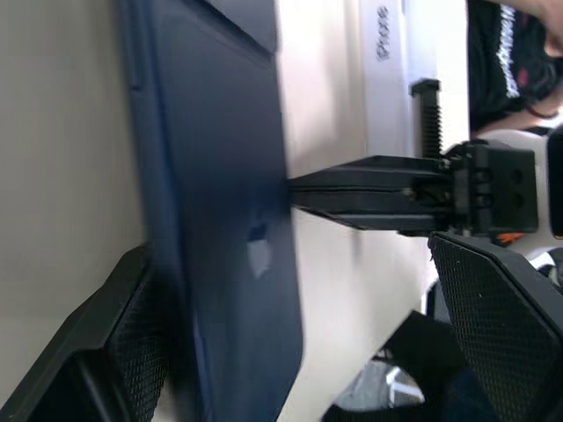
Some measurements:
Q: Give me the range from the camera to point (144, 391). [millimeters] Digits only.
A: 67
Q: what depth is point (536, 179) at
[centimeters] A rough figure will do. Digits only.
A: 15
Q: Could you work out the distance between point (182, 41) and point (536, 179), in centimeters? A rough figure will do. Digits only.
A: 15
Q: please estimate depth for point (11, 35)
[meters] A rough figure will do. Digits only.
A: 0.07
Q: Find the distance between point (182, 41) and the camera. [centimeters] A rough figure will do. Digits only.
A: 8
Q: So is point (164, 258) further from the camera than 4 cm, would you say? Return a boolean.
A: True
